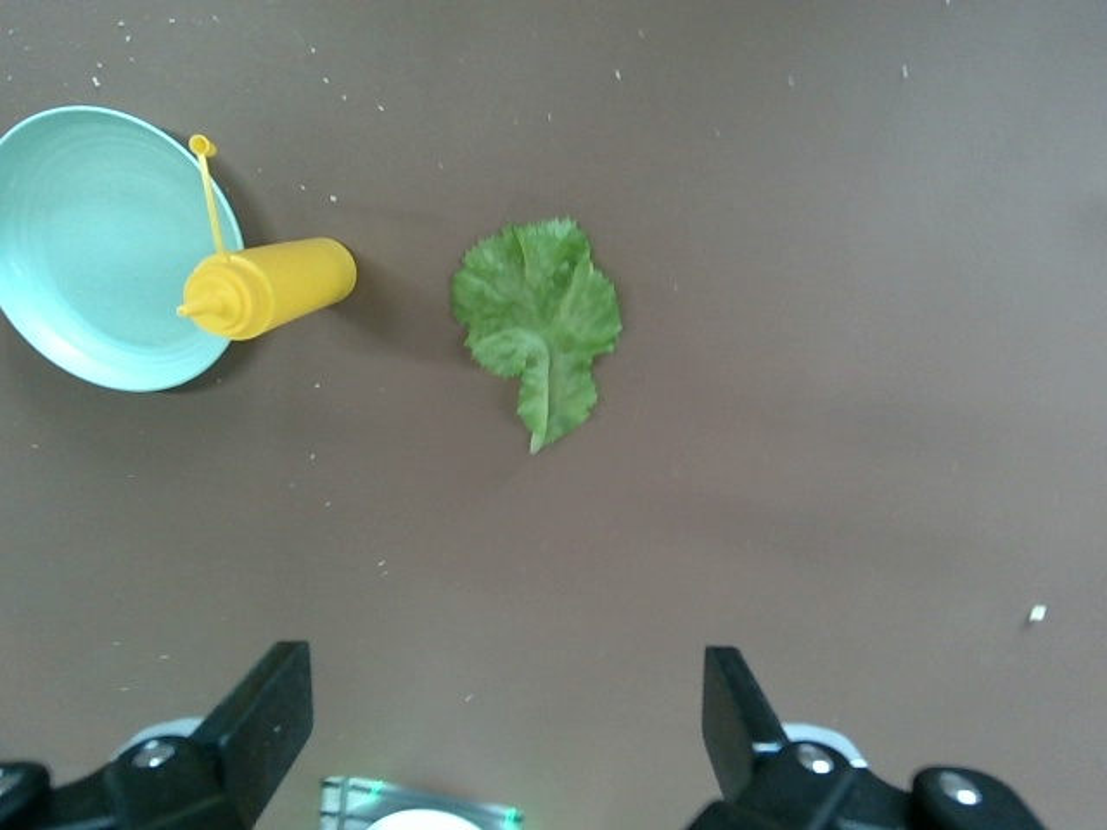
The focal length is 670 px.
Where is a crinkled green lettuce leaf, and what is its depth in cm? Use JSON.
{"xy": [538, 322], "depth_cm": 48.6}
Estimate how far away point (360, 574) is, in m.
0.571
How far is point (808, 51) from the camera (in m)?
0.430
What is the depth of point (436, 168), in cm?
46.7
